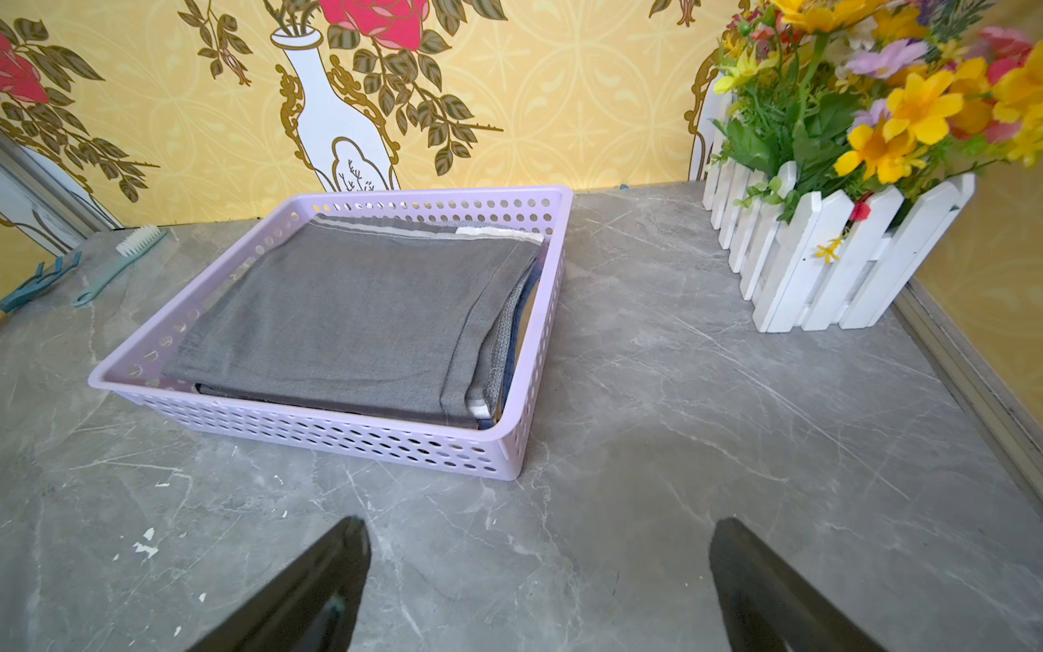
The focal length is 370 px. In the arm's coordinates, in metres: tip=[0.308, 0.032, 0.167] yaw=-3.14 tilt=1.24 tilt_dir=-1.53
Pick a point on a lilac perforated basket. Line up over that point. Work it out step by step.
Lilac perforated basket: pixel (487, 453)
Spot straight below the gripper: (567, 633)
Gap right in the picture ≈ -0.042 m
Gap up in the picture ≈ 0.077 m
Picture right, in the arm's axes = (cos(yaw), sin(yaw)) = (cos(-3.14), sin(-3.14)) = (-1.000, -0.002)
Picture up, in the arm's axes = (-sin(yaw), cos(yaw)) = (0.002, -1.000)
Move = gap right · picture right + gap up · picture up = -0.042 · (-1.000, -0.002) + 0.077 · (0.002, -1.000) = (0.042, -0.077) m
New position = tip + move = (0.308, 0.032) + (0.042, -0.077) = (0.350, -0.045) m
Distance to move = √(0.042² + (-0.077)²) = 0.088 m
Lined up already (within 0.02 m)? 0.088 ≥ 0.02, so no
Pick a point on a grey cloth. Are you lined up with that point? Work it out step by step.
Grey cloth: pixel (353, 324)
Spot straight below the gripper: (567, 633)
Gap right in the picture ≈ -0.160 m
Gap up in the picture ≈ 0.179 m
Picture right, in the arm's axes = (cos(yaw), sin(yaw)) = (cos(-3.14), sin(-3.14)) = (-1.000, -0.002)
Picture up, in the arm's axes = (-sin(yaw), cos(yaw)) = (0.002, -1.000)
Move = gap right · picture right + gap up · picture up = -0.160 · (-1.000, -0.002) + 0.179 · (0.002, -1.000) = (0.160, -0.179) m
New position = tip + move = (0.308, 0.032) + (0.160, -0.179) = (0.468, -0.147) m
Distance to move = √(0.160² + (-0.179)²) = 0.240 m
Lined up (within 0.02 m)? 0.240 ≥ 0.02, so no
